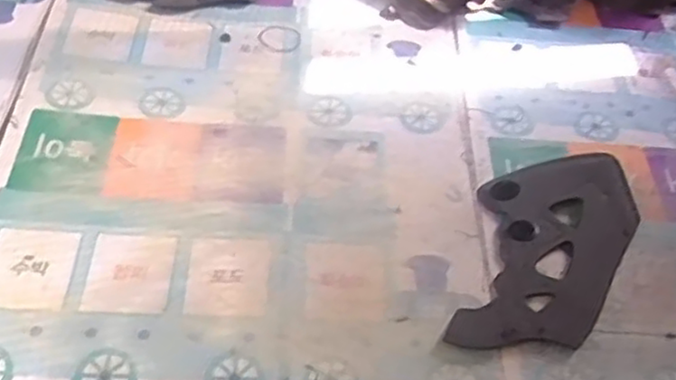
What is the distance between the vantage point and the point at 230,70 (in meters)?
0.680

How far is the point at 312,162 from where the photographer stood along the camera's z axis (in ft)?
1.995

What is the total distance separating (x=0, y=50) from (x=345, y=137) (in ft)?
1.092

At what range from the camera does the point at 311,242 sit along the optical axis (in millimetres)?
555

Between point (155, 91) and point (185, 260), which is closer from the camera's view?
point (185, 260)

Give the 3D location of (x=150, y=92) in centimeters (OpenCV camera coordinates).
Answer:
(-17.3, -9.0, 65.2)

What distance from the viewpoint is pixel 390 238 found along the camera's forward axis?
0.568 metres

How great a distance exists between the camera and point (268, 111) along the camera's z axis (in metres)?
0.648

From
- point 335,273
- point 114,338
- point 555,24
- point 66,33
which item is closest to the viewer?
point 114,338

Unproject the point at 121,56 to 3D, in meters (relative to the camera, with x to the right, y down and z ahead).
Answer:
(-0.205, -0.126, 0.670)

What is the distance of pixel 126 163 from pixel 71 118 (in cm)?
7.0

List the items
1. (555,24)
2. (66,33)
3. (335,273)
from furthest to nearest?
(555,24) > (66,33) > (335,273)

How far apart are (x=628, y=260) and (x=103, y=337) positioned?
0.408 metres

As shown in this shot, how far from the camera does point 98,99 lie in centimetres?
63.2

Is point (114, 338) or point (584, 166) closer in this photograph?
point (114, 338)

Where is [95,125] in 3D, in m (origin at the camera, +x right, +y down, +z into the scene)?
(-0.211, -0.056, 0.615)

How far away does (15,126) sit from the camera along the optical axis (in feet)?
1.953

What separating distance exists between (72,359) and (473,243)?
0.311 meters

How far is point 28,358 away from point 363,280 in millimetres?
239

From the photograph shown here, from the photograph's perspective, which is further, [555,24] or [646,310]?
[555,24]

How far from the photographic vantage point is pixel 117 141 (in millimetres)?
608

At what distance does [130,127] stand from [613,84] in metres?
0.485

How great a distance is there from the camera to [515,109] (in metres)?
0.688
